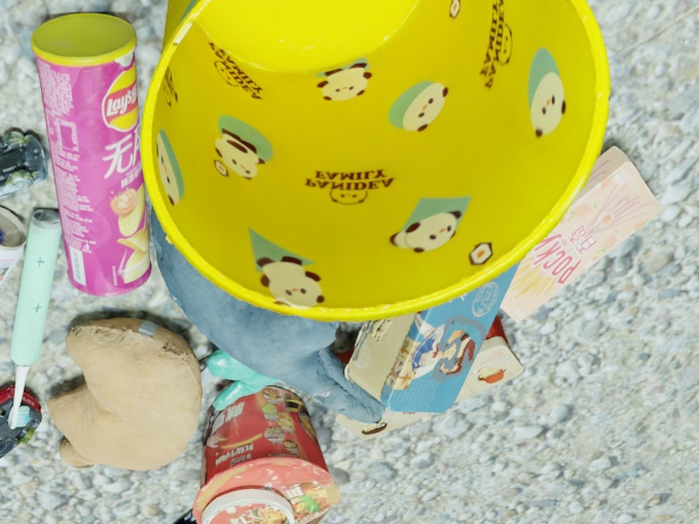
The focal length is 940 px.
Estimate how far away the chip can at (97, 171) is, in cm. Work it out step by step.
Edge pixels: (81, 13), (101, 296)
Actual size across the line of sight ≈ 21.2 cm
Size in pixels = √((101 - 81)² + (296 - 13)²) = 284 px
Depth = focal length × actual size / size in pixels = 940 × 21.2 / 284 = 70.2 cm
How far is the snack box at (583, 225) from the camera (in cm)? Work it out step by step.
Edge pixels: (501, 306), (650, 190)
Actual size across the line of sight ≈ 16.1 cm
Size in pixels = √((650 - 501)² + (306 - 190)²) = 189 px
Depth = focal length × actual size / size in pixels = 940 × 16.1 / 189 = 80.1 cm
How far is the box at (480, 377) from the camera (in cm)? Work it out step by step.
Edge pixels: (336, 416), (518, 375)
Actual size across the line of sight ≈ 17.3 cm
Size in pixels = √((518 - 336)² + (416 - 375)²) = 187 px
Depth = focal length × actual size / size in pixels = 940 × 17.3 / 187 = 87.0 cm
